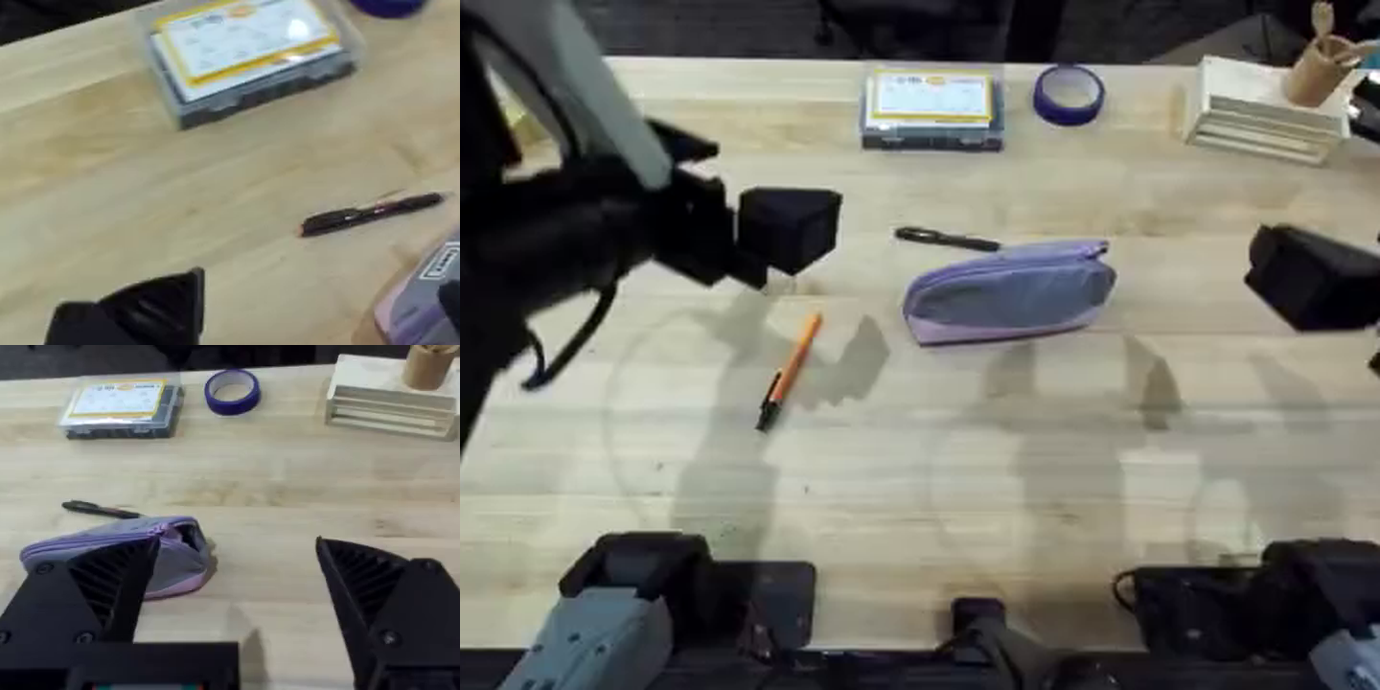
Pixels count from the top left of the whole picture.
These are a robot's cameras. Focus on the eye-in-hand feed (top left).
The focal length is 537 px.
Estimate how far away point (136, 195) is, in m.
0.46
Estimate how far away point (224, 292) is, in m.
0.43
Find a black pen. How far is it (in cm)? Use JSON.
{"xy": [372, 211], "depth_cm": 45.2}
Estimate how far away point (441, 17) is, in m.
0.55
